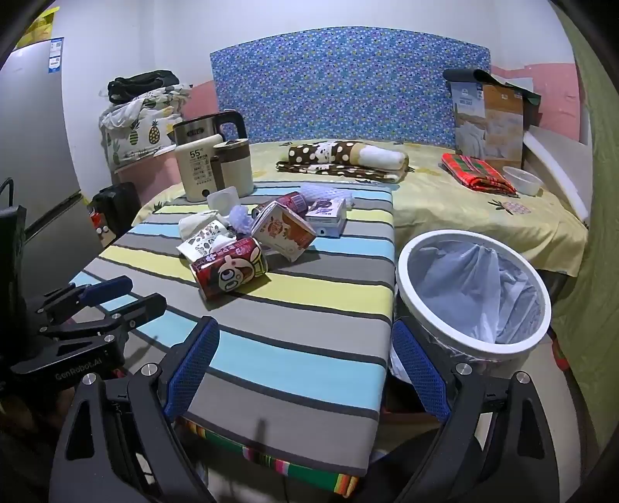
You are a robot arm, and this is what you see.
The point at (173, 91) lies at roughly 0.97 meters from the camera.
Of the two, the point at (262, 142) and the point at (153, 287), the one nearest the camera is the point at (153, 287).
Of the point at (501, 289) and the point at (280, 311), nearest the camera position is the point at (280, 311).
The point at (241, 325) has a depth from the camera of 0.24 meters.
